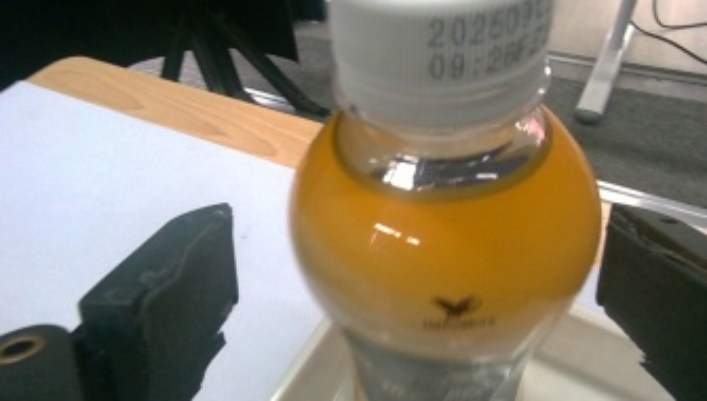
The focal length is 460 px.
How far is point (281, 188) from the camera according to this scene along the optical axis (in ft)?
0.909

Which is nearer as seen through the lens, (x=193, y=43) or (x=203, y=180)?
(x=203, y=180)

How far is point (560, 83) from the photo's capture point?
1335 millimetres

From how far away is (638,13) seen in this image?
1528 millimetres

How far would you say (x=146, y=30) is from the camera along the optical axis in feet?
4.265

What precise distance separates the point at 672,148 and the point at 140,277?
53.20 inches

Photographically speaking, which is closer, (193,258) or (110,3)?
(193,258)

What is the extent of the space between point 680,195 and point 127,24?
1459 millimetres

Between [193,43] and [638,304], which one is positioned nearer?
[638,304]

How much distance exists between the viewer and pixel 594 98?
4.004 feet

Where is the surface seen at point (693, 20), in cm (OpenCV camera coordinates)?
(113.8, -60.5, 146.9)

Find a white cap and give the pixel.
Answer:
(444, 36)

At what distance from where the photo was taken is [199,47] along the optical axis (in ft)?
4.488

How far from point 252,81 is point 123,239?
4.573 feet

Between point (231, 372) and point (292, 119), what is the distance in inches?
7.71

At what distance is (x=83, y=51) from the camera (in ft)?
3.892

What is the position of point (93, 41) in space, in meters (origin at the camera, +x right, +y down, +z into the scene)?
(-0.660, -0.406, 1.199)

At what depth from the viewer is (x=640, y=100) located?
1244mm
